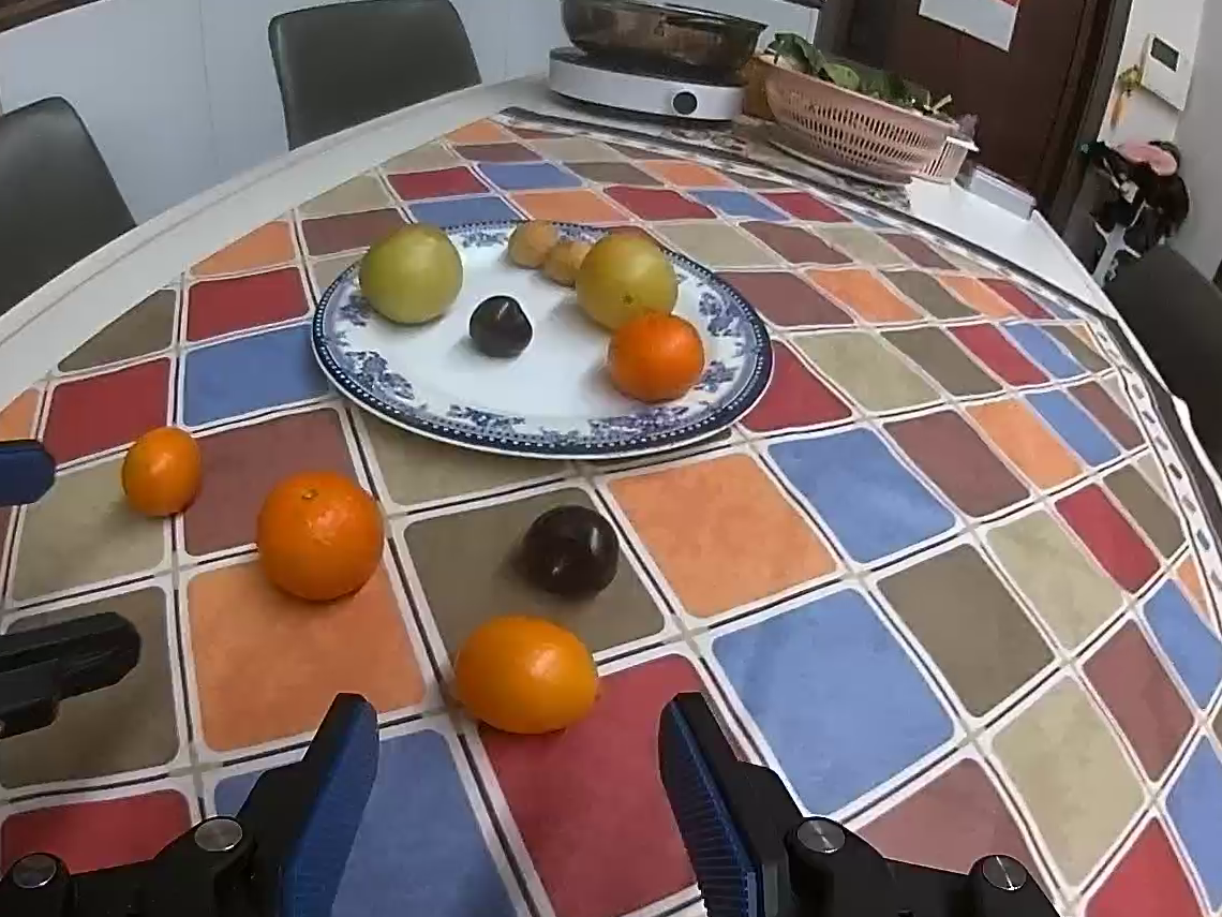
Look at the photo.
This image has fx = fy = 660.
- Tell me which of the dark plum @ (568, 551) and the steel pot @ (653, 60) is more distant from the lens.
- That would be the steel pot.
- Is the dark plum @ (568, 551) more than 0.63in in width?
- Yes.
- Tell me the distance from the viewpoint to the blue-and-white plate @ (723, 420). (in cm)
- Maybe 24.9cm.
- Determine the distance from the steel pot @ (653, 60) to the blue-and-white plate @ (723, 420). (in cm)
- Around 60.7cm.
